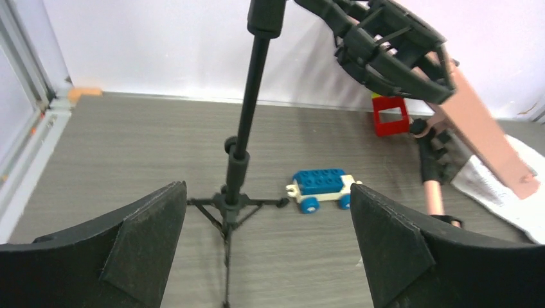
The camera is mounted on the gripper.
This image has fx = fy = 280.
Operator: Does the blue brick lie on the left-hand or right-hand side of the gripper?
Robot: Pretty sure it's right.
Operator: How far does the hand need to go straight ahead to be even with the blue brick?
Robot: 139 mm more.
